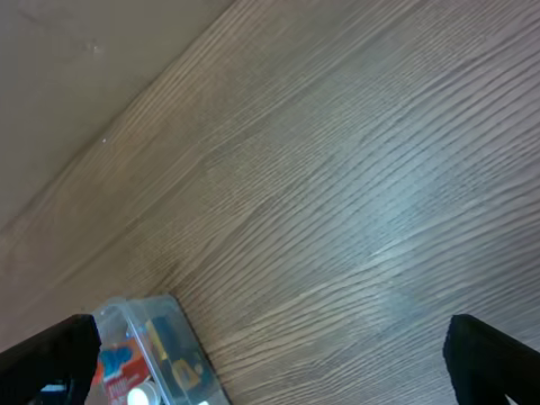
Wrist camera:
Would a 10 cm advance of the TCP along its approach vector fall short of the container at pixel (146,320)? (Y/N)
Y
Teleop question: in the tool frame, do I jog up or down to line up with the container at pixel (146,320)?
down
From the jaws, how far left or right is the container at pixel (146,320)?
left 0.154 m
